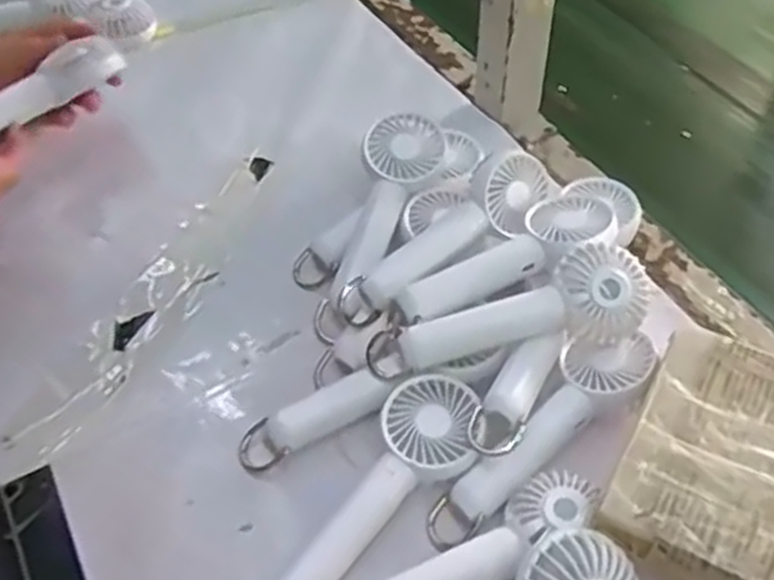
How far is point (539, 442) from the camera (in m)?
0.445
